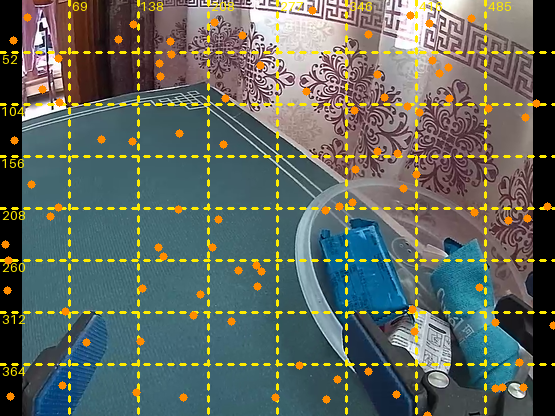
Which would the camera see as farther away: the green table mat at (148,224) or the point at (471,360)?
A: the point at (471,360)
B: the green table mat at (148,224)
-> B: the green table mat at (148,224)
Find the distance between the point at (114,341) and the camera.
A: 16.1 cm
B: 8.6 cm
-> A: 16.1 cm
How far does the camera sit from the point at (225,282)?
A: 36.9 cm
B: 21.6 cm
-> B: 21.6 cm
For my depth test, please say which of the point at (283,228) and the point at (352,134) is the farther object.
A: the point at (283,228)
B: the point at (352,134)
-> B: the point at (352,134)
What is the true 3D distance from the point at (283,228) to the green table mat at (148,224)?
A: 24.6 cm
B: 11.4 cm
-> B: 11.4 cm
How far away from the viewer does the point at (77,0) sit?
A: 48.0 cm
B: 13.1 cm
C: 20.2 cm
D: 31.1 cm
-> A: 48.0 cm
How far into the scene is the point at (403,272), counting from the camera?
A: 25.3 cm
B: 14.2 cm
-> A: 25.3 cm
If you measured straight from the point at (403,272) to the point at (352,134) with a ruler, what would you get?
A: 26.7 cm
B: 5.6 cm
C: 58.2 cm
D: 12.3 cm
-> A: 26.7 cm
